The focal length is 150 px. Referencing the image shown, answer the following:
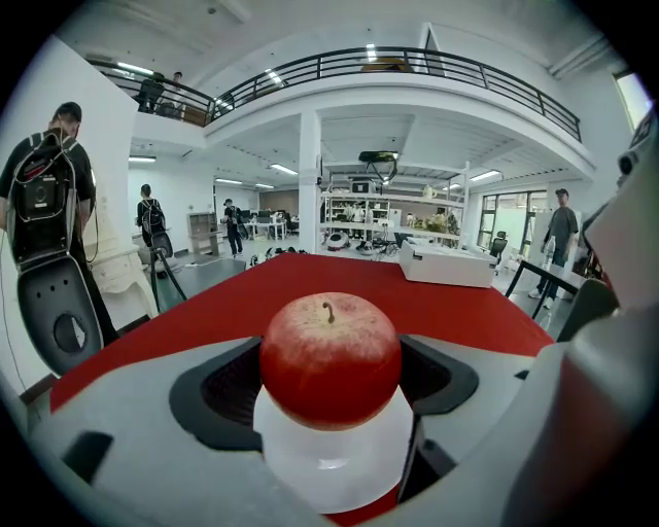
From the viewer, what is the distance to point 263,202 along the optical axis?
5.563 meters

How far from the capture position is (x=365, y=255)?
2051 millimetres

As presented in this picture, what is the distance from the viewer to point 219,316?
21.1 centimetres

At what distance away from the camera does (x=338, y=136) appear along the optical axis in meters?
2.796

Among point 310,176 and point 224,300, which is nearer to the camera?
point 224,300

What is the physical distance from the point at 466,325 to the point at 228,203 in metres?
4.415

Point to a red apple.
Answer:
(331, 360)

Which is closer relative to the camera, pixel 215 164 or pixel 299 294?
pixel 299 294

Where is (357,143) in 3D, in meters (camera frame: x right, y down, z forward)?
(0.646, -2.748, 3.076)

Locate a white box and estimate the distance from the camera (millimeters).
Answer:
[447, 261], 318 millimeters

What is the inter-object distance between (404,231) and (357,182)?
919 millimetres

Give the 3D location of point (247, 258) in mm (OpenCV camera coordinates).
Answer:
(-1982, -67, 3493)

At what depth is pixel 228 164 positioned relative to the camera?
151.11 inches

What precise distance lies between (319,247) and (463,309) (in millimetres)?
2215

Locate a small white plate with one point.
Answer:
(331, 468)

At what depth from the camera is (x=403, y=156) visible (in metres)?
3.345

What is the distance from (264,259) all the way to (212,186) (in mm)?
3940

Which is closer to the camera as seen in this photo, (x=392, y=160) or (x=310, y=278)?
(x=310, y=278)

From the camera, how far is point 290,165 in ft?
15.524

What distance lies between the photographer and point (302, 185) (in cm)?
198.4
